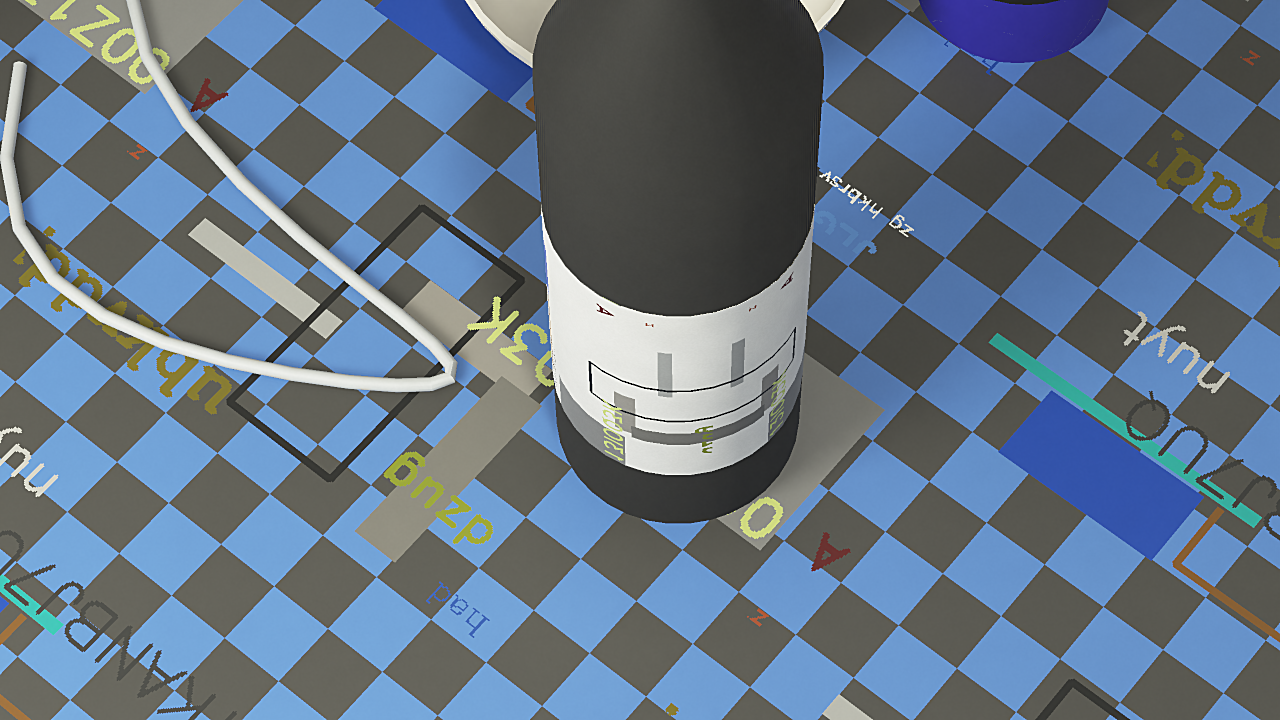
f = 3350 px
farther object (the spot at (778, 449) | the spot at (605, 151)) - The spot at (778, 449).
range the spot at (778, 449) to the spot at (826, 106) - 16.0 cm.
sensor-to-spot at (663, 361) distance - 108.4 cm.
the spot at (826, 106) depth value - 127.5 cm.
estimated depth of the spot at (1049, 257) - 124.3 cm.
